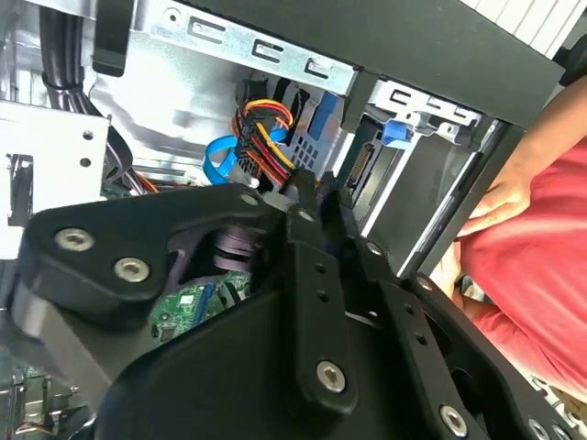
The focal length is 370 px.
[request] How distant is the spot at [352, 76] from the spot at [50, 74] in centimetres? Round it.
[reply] 11 centimeters
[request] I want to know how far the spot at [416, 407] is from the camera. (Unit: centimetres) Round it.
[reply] 7 centimeters
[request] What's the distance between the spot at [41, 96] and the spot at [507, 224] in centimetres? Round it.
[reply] 73 centimeters
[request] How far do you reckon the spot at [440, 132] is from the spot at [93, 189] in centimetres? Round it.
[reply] 18 centimeters
